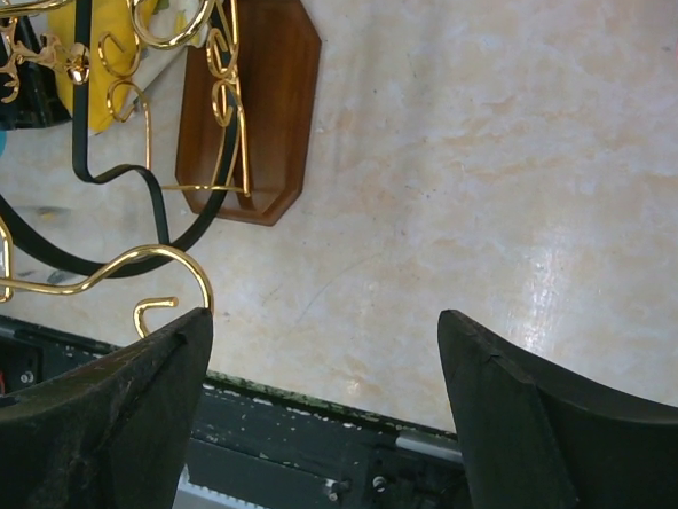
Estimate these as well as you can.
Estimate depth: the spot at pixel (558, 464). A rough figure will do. 72 mm
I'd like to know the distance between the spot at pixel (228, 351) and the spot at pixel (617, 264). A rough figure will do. 378 mm
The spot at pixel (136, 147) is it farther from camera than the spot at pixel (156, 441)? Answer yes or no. yes
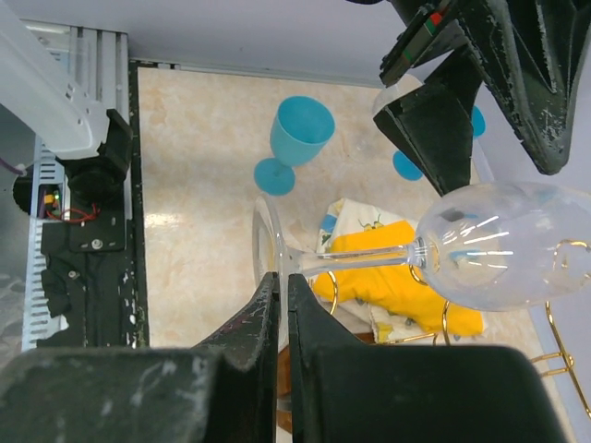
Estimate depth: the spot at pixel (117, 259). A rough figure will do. 508 mm
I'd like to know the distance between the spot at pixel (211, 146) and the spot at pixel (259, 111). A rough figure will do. 125 mm
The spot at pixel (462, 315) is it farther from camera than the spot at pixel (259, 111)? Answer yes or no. no
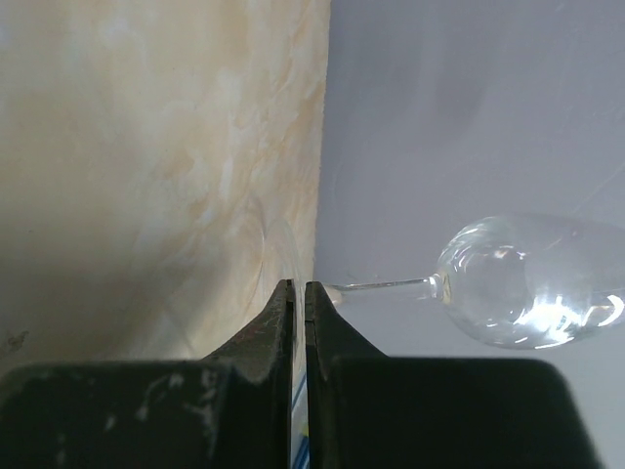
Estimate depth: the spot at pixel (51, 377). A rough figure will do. 33 mm
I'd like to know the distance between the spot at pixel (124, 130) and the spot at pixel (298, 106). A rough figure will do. 106 mm
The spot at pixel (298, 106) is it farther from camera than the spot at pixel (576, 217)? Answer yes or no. no
